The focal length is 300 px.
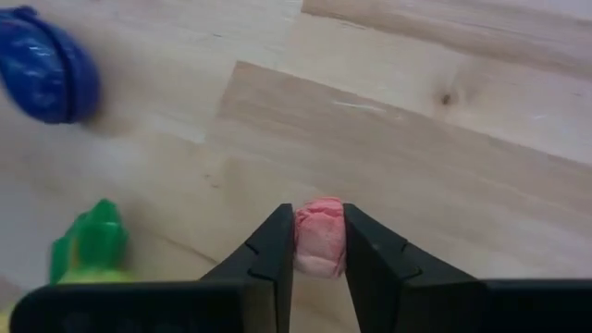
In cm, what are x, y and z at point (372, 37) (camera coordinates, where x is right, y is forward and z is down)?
(3.7, 14.1, -6.0)

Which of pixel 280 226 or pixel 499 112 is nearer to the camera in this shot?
pixel 280 226

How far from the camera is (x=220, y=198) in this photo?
0.463ft

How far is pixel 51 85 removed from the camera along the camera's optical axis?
0.124 metres

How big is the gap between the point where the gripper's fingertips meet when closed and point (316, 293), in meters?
0.037

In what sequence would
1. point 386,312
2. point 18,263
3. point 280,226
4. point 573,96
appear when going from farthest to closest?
point 18,263
point 573,96
point 280,226
point 386,312

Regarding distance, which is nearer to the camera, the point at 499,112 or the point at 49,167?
the point at 499,112

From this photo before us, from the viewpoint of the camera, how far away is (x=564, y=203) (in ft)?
0.402

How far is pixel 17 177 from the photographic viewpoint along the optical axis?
0.506ft

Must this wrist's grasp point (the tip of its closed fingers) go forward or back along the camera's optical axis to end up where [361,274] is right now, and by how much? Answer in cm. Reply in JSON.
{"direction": "back", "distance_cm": 2.9}

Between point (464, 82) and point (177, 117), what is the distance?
5.29 inches

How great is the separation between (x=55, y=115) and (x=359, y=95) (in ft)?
0.437

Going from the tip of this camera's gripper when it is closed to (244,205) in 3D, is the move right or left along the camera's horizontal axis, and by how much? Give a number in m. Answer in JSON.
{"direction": "left", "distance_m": 0.033}

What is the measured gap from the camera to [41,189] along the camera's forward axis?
15.2 cm

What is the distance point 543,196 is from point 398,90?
7.4 cm

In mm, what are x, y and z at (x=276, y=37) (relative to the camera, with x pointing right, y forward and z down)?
(-9, 146, -62)

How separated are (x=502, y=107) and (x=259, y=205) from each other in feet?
0.379

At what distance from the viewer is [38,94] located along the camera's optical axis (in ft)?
0.408

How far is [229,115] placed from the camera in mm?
145

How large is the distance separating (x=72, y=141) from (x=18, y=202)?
1.63 inches

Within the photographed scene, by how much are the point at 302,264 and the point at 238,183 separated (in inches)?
2.31

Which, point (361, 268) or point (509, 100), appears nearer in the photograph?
point (361, 268)

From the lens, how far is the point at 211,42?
0.148 meters

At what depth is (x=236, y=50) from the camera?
0.147m

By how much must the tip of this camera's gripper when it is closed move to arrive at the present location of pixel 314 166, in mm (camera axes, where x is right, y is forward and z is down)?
(-2, 28, -19)

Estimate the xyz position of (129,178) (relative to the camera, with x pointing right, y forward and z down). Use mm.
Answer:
(-81, 147, 6)

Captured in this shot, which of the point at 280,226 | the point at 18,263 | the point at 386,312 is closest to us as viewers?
the point at 386,312
